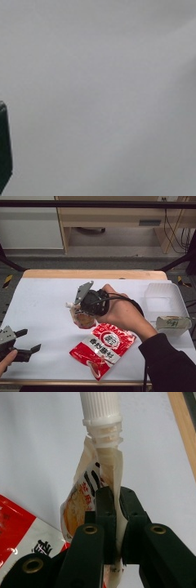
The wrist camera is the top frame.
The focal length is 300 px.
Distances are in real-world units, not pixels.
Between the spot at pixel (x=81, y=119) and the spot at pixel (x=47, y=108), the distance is 3 centimeters.
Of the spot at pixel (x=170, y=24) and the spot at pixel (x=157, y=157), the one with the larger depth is the spot at pixel (x=170, y=24).
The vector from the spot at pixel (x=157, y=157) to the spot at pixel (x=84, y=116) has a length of 6 centimeters.
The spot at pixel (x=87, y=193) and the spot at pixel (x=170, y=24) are 18 centimeters apart.
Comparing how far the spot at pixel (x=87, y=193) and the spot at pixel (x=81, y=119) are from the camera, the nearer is the spot at pixel (x=87, y=193).
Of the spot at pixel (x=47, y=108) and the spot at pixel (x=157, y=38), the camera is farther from the spot at pixel (x=157, y=38).
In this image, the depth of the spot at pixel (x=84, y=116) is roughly 21 centimeters.
